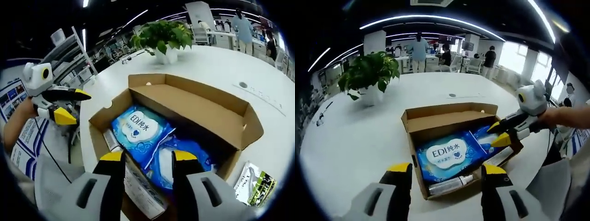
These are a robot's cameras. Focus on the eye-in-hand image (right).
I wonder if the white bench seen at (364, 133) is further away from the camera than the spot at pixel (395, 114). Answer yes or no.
No
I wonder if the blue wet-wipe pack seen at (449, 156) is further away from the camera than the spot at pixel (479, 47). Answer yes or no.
No
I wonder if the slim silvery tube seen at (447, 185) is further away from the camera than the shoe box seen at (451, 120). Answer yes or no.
No
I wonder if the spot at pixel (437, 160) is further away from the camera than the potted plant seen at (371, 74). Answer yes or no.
No
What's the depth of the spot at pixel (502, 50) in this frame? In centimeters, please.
Estimated at 352.5 centimeters.
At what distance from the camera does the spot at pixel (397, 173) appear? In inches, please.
The camera is 2.7 inches from the spot at pixel (397, 173).
